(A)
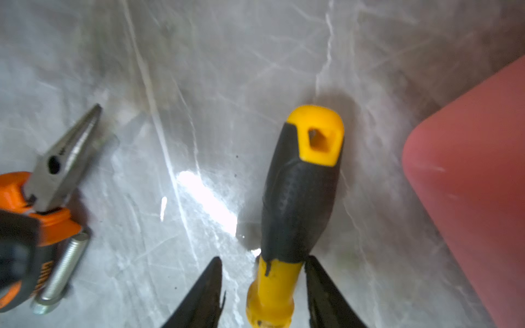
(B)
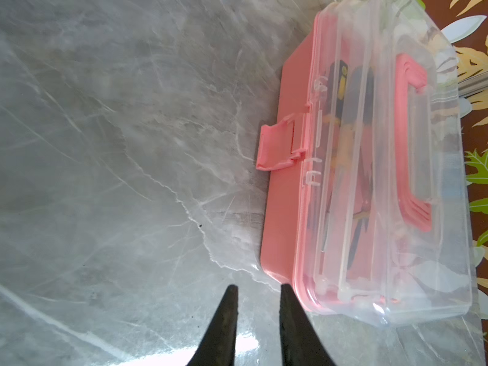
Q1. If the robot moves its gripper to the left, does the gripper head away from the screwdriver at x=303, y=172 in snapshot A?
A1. Yep

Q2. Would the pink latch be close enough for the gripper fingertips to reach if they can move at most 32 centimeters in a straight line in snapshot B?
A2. Yep

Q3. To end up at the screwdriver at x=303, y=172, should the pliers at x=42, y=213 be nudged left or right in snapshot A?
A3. Right

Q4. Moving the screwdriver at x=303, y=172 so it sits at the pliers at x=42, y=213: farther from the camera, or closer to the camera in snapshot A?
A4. Farther

